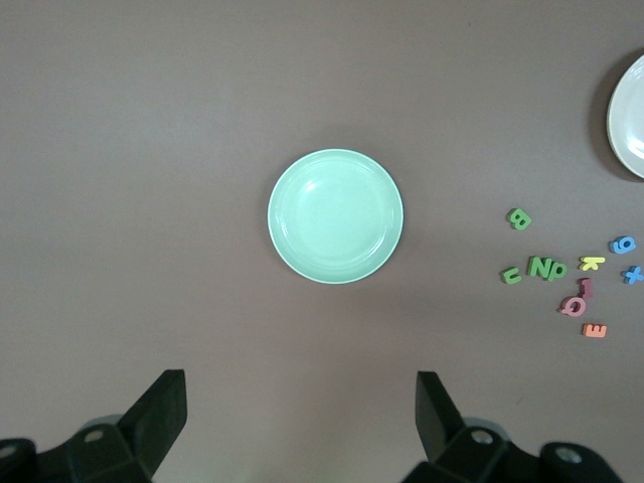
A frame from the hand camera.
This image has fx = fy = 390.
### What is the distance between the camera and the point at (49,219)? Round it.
Somewhere near 60 centimeters.

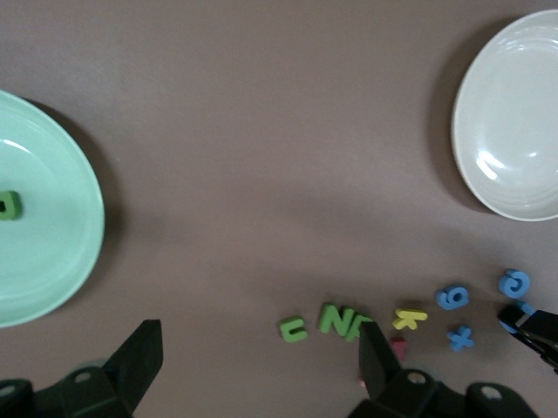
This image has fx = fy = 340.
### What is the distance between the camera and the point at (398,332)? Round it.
Somewhere near 37 centimeters.

